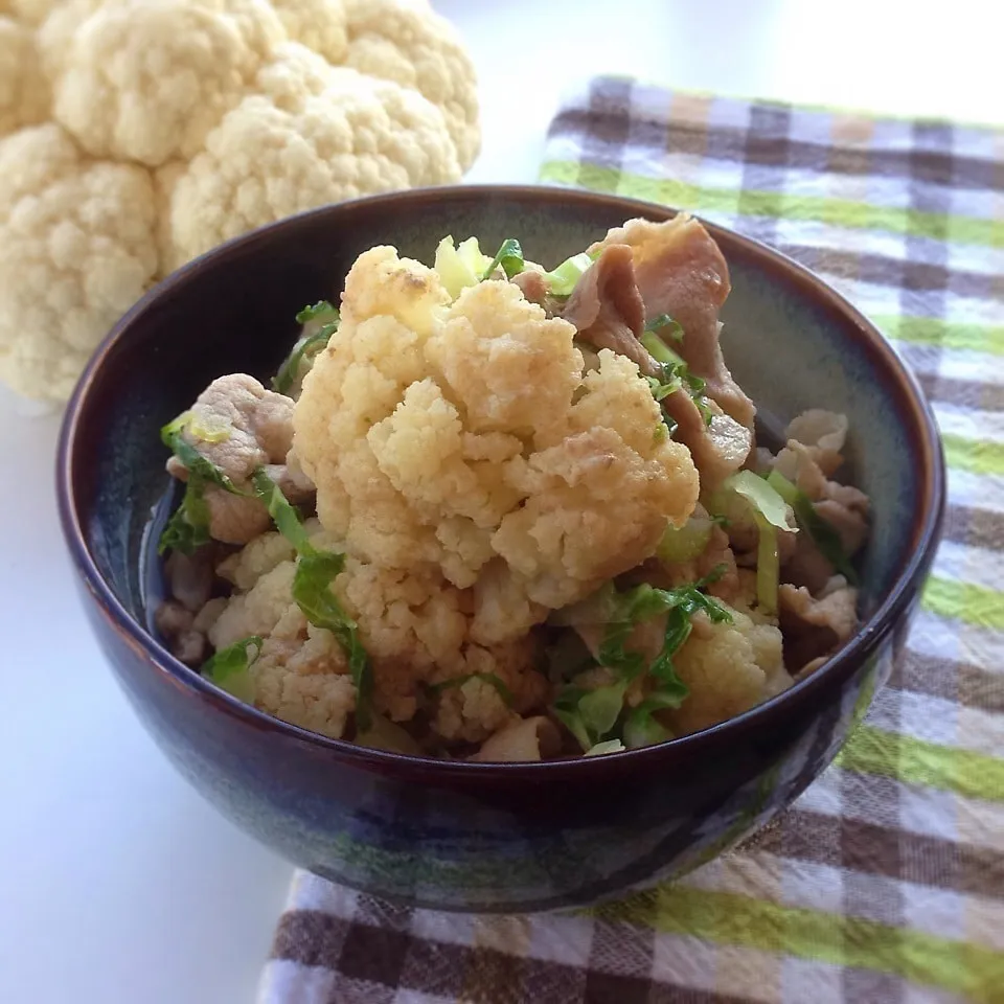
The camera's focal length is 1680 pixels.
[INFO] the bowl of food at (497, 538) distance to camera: 0.265 metres
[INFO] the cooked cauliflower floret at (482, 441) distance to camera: 0.264 metres
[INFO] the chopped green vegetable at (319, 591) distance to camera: 0.279 metres
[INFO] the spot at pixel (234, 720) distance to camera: 0.244 metres
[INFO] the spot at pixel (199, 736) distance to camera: 0.251 metres
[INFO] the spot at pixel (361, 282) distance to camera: 0.273 metres
